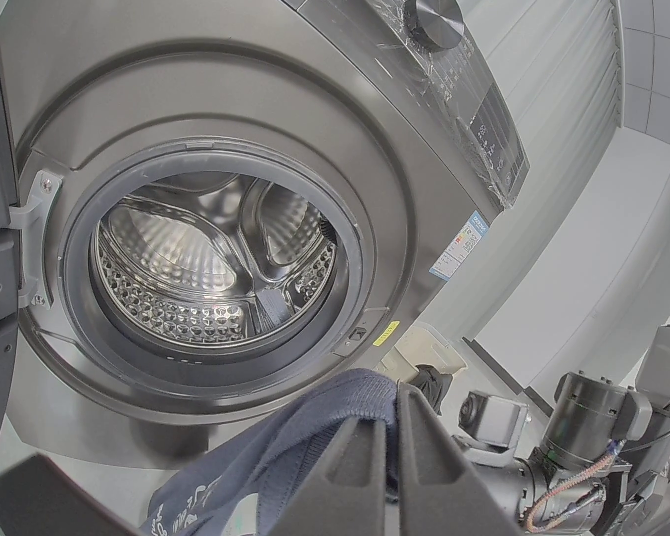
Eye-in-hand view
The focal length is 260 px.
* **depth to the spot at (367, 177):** 0.238 m
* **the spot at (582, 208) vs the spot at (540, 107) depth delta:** 0.736 m
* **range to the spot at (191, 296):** 0.518 m
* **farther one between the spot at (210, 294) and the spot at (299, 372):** The spot at (210, 294)
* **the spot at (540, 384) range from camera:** 1.776 m
